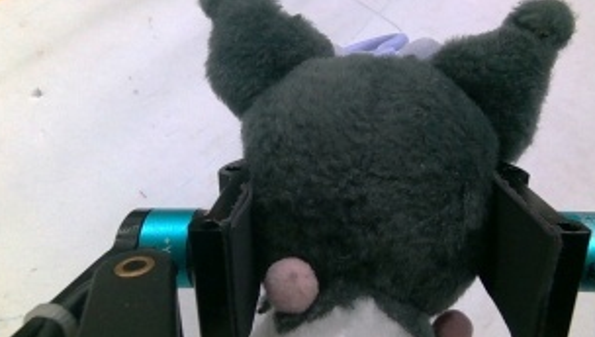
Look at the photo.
In terms of depth, which comes first from the camera: the dark grey plush toy located at <372, 169> or the spot at pixel <51, 259>? Use a full sentence.
=> Looking at the dark grey plush toy located at <372, 169> and the spot at pixel <51, 259>, the camera sits closer to the dark grey plush toy located at <372, 169>.
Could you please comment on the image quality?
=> Slightly soft and grainy
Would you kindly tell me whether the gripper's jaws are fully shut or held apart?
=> The jaws are held apart, with something between them.
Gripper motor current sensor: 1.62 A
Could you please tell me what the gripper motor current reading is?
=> The gripper motor current reading is 1.62 A.
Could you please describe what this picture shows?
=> A dark grey plush toy with two upright ears and pink pom-poms sits between the black jaws of a gripper with teal parts, above a pale surface.
Let me know the depth of the spot at pixel <112, 167>. No need to be exact. Use a full sentence.
=> The spot at pixel <112, 167> appears at a camera distance of 9 inches.
